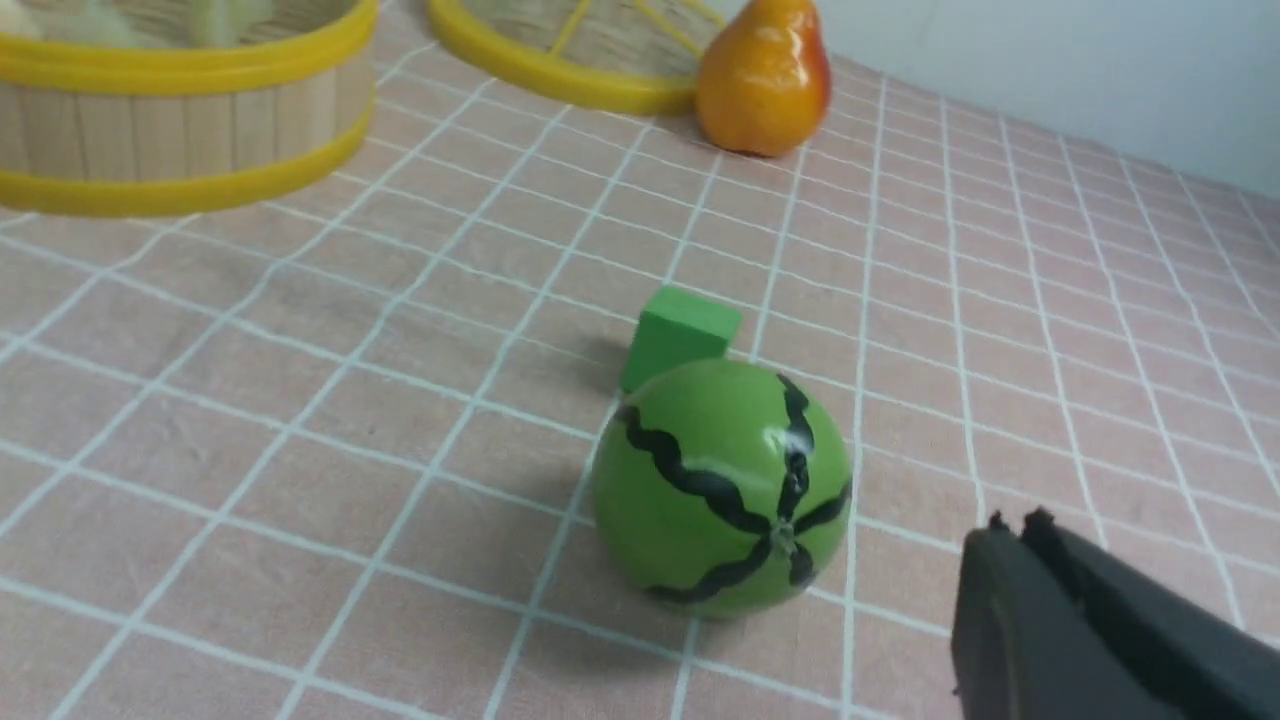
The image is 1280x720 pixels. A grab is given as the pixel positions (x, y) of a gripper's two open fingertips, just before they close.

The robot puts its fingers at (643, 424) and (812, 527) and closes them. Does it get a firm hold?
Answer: No

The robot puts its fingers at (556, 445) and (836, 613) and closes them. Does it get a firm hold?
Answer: No

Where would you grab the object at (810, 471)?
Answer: [[592, 414], [861, 548]]

